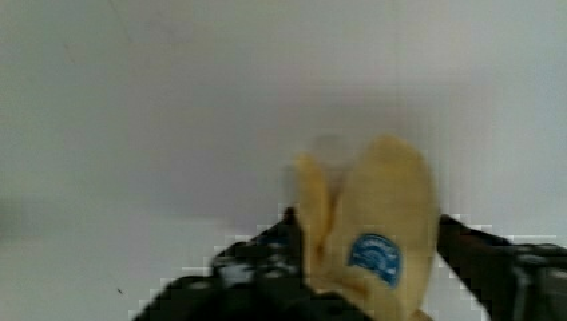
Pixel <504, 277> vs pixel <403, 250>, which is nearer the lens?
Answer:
Pixel <504, 277>, I think.
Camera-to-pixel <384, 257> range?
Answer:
Looks like 154 mm.
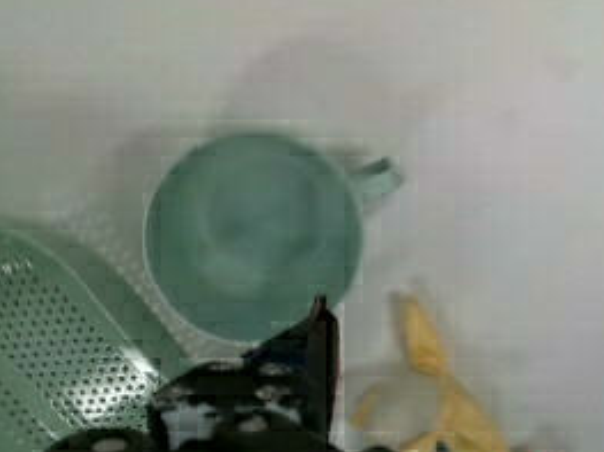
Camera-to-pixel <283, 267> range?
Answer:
Looks like 450 mm.
